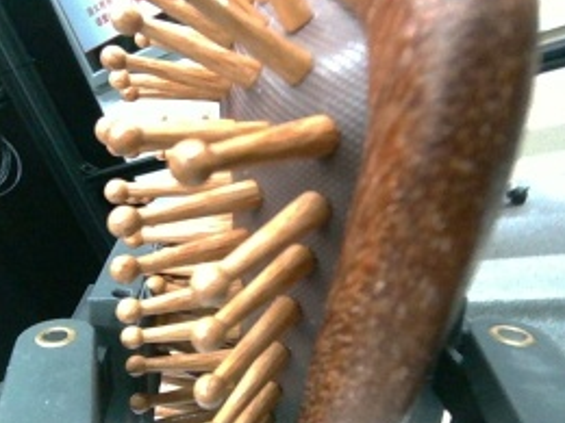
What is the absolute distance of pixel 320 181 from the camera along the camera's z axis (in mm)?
67

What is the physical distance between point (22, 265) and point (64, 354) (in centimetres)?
145.9

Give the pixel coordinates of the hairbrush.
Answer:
[363,218]

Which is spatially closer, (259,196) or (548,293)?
(259,196)

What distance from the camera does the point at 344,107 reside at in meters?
0.06

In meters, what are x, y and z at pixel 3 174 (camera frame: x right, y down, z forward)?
(-0.816, -0.110, 1.283)

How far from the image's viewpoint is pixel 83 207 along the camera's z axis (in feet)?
4.52

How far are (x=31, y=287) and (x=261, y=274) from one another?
4.874 feet

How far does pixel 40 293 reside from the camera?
4.426 ft

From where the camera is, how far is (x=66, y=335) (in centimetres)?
7.0

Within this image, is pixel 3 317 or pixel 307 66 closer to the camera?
pixel 307 66

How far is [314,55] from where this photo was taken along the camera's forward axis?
6.6 cm

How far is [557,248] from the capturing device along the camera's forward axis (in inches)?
60.68

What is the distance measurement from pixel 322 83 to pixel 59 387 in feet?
0.18

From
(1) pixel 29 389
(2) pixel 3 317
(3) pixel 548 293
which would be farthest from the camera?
(3) pixel 548 293

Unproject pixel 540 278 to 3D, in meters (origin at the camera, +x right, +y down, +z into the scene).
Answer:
(0.724, 0.194, 1.452)

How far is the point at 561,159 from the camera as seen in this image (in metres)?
1.25

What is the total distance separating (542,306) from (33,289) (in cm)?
143.8
